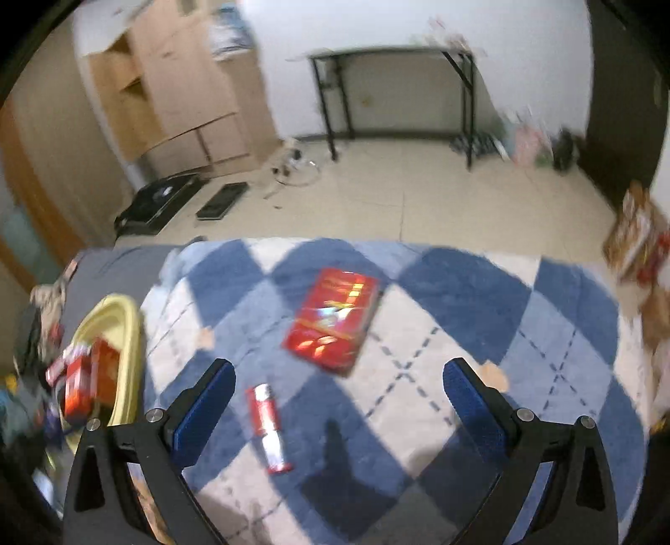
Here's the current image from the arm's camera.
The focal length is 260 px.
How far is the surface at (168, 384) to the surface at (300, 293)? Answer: About 19.6 cm.
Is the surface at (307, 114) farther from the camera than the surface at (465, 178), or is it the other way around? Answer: The surface at (307, 114).
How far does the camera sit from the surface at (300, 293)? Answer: About 27.6 cm.
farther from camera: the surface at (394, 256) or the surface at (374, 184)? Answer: The surface at (374, 184).
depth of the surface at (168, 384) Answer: About 24.5 cm.
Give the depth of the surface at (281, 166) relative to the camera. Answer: About 151.5 cm.
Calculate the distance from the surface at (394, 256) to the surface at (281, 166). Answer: About 151.3 cm.
